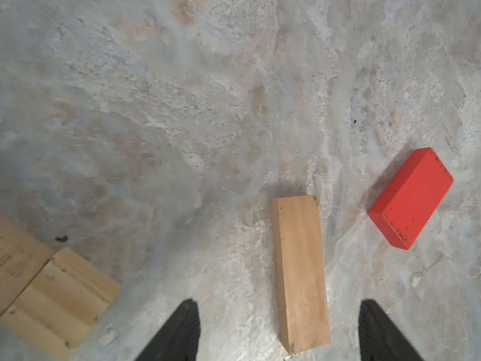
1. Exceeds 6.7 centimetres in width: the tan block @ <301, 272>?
Nope.
